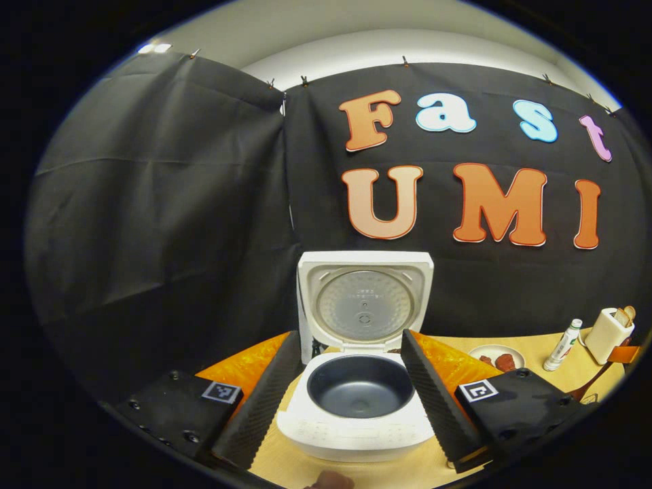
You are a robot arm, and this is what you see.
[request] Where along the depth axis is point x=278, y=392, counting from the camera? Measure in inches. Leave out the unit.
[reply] 3.6
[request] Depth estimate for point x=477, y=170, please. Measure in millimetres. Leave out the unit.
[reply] 573
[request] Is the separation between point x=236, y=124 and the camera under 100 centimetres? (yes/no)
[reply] yes
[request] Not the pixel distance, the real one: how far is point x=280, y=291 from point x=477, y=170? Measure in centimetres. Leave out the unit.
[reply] 98.4
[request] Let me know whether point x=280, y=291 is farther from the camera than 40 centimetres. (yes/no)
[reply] yes
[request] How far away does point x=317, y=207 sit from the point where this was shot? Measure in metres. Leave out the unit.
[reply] 0.941
